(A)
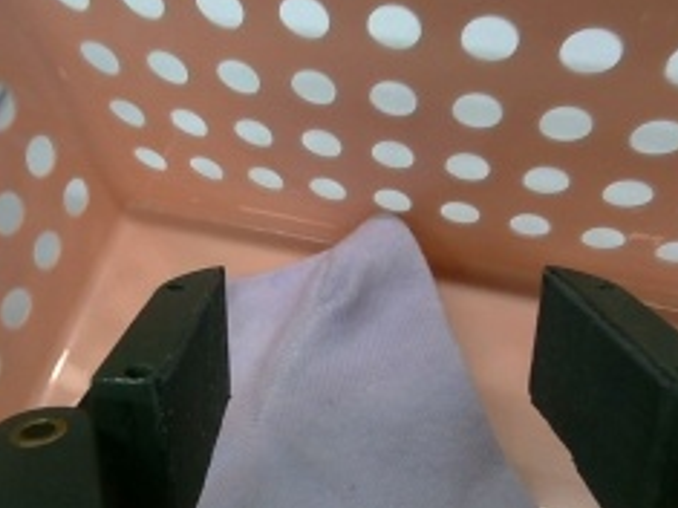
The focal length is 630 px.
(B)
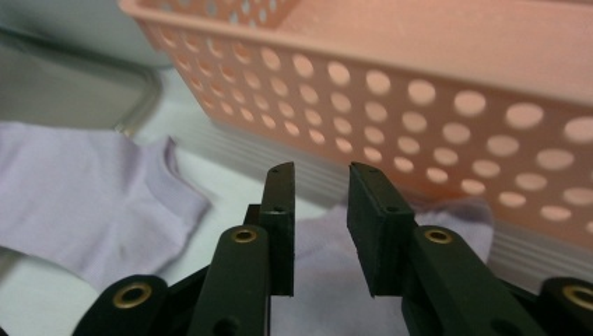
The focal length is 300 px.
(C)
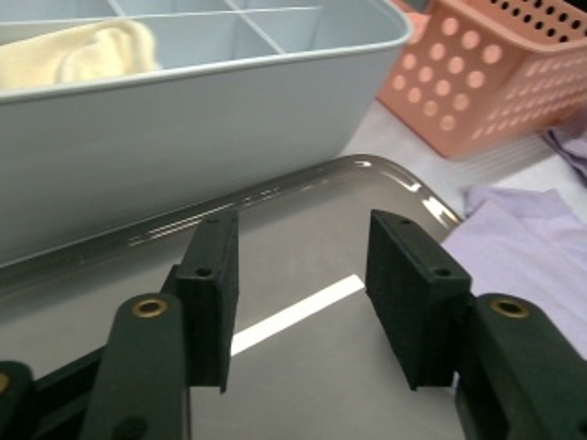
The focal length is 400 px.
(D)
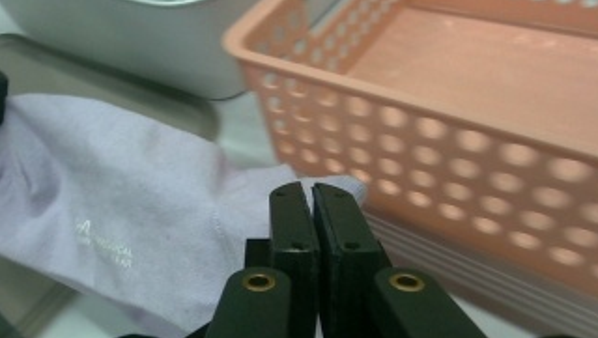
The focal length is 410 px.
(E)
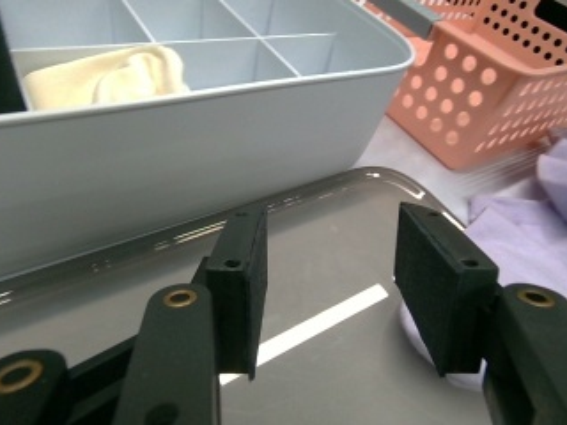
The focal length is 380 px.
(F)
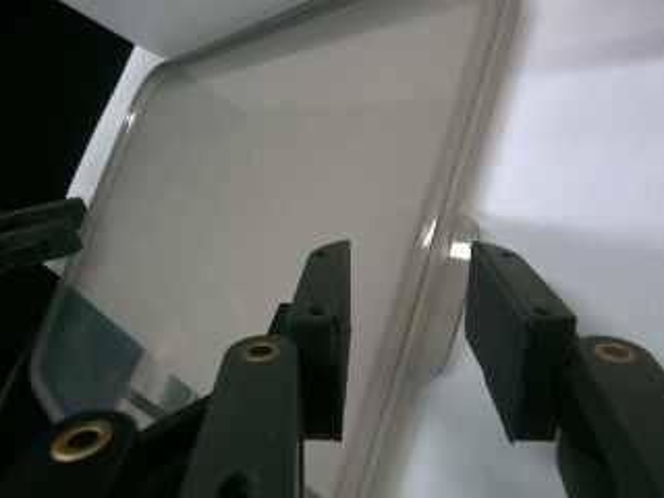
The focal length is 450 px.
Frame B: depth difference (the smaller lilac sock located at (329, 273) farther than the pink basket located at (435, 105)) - 2 centimetres
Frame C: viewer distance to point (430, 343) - 8 centimetres
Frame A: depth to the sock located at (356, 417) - 11 centimetres
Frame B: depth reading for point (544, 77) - 18 centimetres
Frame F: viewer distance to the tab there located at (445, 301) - 12 centimetres
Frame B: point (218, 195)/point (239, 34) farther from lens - Point (218, 195)
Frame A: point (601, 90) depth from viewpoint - 10 centimetres
